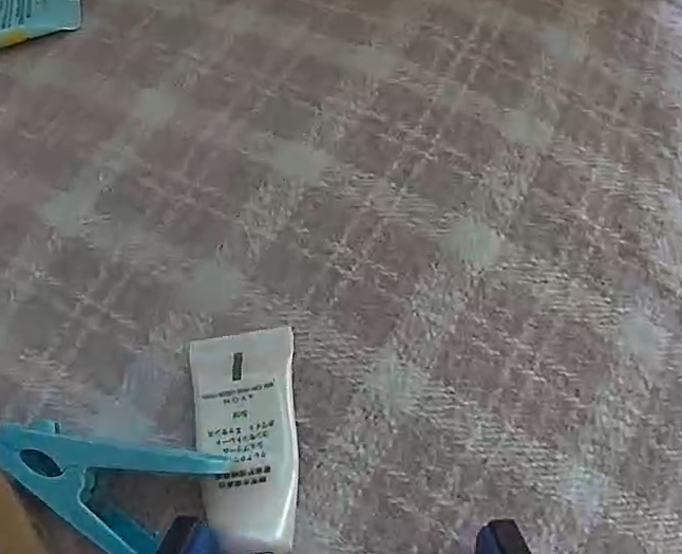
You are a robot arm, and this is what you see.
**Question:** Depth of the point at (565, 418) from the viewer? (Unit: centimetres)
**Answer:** The camera is 13.3 cm from the point at (565, 418).

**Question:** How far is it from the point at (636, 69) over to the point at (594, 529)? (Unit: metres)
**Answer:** Somewhere around 0.135 m.

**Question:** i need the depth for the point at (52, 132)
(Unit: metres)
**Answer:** About 0.172 m from the camera.

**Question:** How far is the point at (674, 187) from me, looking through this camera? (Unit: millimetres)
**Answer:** 159 mm or so.

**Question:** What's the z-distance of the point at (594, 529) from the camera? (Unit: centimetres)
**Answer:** It's roughly 12.3 cm from the lens.

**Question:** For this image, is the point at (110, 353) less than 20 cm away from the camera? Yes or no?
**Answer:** yes

